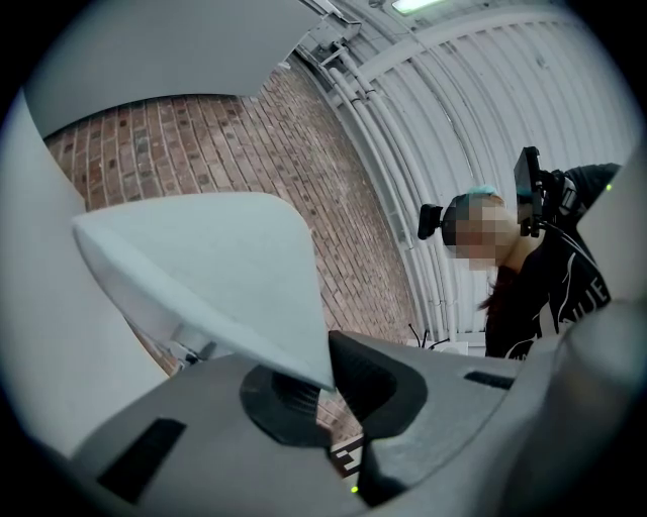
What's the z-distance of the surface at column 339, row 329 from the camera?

0.736 metres

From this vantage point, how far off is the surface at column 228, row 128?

0.480 metres

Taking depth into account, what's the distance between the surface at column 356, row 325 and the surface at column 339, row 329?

0.158 metres

